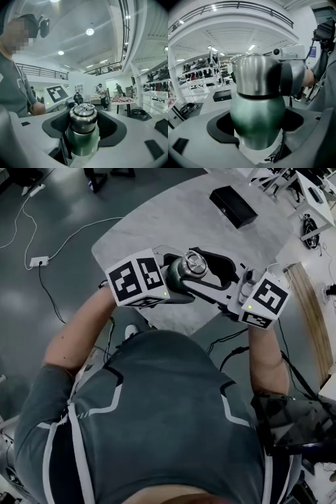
Estimate how far from the lens the spot at [221, 44] is.
Answer:
approximately 2.64 m
Estimate how far from the lens the spot at [240, 44] is.
Answer:
approximately 3.15 m
Estimate how far from the lens the spot at [254, 42] is.
Answer:
approximately 2.81 m
Estimate how far from the lens the spot at [238, 42] is.
Answer:
approximately 2.68 m
Estimate how far from the lens the spot at [224, 73] is.
Answer:
approximately 2.87 m
Estimate how far from the lens the spot at [233, 42] is.
Answer:
approximately 2.59 m
Distance of the spot at [282, 44] relative to the spot at [254, 42]?
Answer:
approximately 1.93 m
Any idea how far the spot at [238, 42] is from the spot at [233, 42]?
Answer:
approximately 0.35 m
